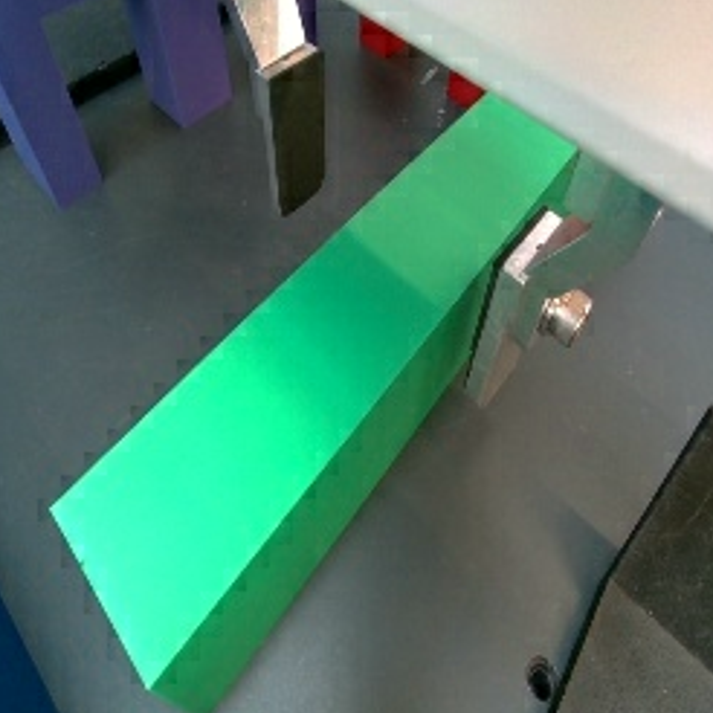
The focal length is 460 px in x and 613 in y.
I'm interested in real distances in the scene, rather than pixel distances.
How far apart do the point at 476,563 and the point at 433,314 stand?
0.053 metres

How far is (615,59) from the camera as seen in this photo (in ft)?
0.187

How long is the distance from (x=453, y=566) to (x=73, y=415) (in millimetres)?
123

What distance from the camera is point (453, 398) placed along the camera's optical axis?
150 mm

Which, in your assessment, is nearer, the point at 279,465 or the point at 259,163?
the point at 279,465

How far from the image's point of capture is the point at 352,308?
0.387ft

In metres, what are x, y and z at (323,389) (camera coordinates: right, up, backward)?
(-0.008, -0.006, -0.106)

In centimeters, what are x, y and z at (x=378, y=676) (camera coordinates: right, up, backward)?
(0.5, -5.9, -11.1)

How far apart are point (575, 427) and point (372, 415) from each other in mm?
77

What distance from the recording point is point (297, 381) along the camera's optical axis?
0.107 m

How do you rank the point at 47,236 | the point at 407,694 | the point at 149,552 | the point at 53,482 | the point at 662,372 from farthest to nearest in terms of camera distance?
the point at 47,236
the point at 662,372
the point at 53,482
the point at 407,694
the point at 149,552

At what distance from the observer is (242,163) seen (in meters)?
0.207

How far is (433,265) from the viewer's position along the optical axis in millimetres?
126

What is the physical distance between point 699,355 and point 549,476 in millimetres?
73

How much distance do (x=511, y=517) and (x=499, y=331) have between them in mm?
42

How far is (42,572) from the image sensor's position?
0.121 meters

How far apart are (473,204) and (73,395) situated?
0.137 m

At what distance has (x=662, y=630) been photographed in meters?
0.111

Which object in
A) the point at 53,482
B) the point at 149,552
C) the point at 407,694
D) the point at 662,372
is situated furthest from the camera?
the point at 662,372

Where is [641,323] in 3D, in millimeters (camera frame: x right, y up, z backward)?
(105, 9, -166)

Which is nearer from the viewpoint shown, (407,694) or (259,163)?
(407,694)

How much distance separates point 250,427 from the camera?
10.1cm

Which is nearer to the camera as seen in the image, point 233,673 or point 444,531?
point 233,673
